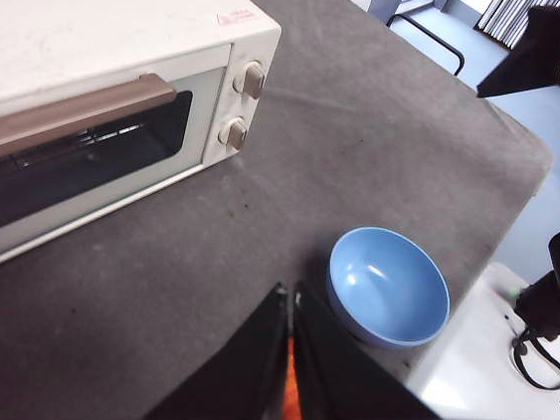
<question>Can you see if the steamer seen at (94,38) is left of the fingertips? (Y/N)</question>
<answer>Y</answer>
<question>Does aligning the hand with the bowl seen at (389,288) involve moving right? (Y/N)</question>
<answer>Y</answer>
<question>In gripper-forward terms, how far away is the steamer seen at (94,38) from the tips? Tell me briefly.</question>
<answer>About 0.238 m, forward only.</answer>
<question>In the gripper's camera frame: up or down to point at the bowl seen at (389,288)? Tell me briefly.</question>
<answer>Down in the wrist-cam view.</answer>
<question>What's the remaining forward stroke to the bowl seen at (389,288)? Tell me briefly.</question>
<answer>I'd say 0.334 m.</answer>
